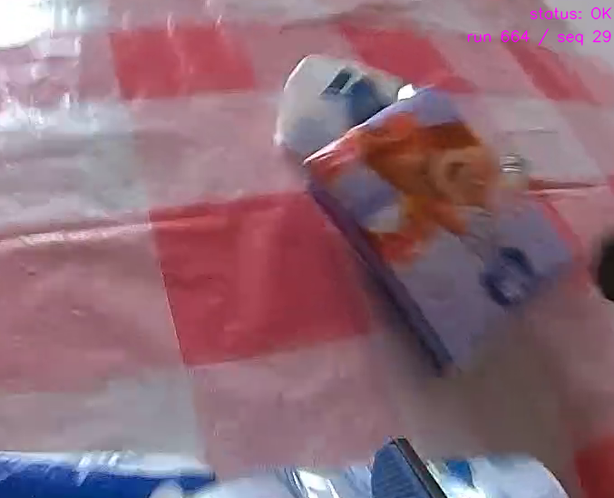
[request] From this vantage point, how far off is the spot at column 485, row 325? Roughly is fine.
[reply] about 15 cm
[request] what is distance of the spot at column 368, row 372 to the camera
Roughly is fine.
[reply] about 16 cm
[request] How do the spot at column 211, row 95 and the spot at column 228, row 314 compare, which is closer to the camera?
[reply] the spot at column 228, row 314
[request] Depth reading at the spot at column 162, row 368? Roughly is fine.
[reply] about 14 cm
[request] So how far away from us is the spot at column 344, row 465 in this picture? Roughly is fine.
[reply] about 14 cm
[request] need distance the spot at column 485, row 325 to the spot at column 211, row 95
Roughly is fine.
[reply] about 13 cm
